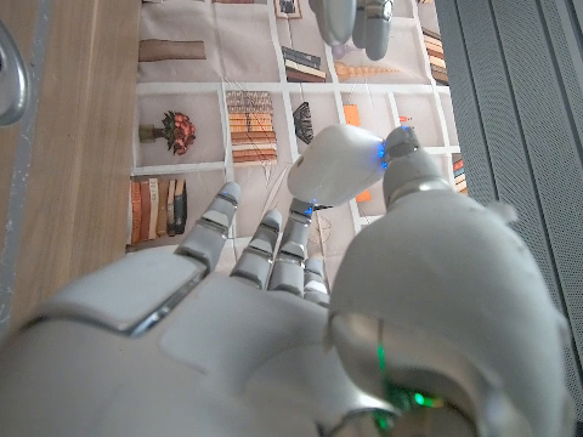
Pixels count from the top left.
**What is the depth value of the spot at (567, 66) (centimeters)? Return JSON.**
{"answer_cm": 102.9}

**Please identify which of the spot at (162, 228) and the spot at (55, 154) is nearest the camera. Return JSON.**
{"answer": "spot at (55, 154)"}

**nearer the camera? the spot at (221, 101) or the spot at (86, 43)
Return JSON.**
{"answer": "spot at (86, 43)"}

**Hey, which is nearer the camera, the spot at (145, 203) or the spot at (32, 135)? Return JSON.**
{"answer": "spot at (32, 135)"}

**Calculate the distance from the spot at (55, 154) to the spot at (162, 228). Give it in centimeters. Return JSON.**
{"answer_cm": 22.9}

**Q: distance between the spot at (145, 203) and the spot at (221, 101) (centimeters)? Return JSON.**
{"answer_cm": 27.7}

